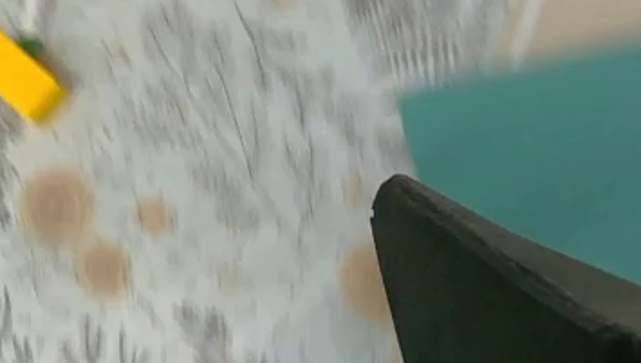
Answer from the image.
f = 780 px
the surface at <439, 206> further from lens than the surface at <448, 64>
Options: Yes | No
No
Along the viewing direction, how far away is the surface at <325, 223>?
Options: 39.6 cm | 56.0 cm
39.6 cm
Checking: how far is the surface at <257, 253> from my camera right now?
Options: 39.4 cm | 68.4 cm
39.4 cm
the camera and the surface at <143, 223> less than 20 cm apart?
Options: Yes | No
No
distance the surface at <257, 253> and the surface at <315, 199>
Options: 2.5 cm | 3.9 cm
3.9 cm
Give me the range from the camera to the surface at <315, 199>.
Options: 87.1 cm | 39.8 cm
39.8 cm
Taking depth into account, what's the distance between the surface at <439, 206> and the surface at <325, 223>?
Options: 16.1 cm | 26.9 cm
26.9 cm
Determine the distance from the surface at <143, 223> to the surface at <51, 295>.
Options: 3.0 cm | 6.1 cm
6.1 cm
